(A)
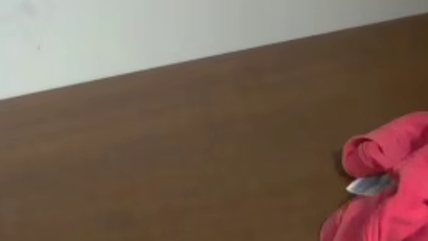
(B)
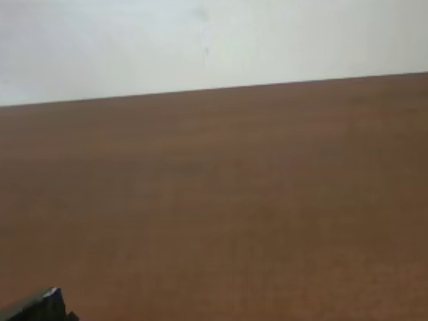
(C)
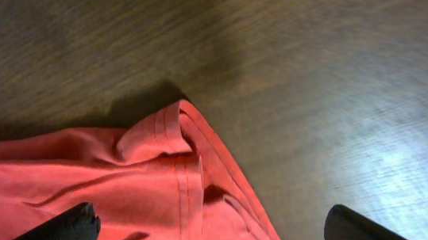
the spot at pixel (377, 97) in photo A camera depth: 49.9 cm
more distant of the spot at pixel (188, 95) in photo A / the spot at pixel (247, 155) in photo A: The spot at pixel (188, 95) in photo A
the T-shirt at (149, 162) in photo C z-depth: 16.0 cm
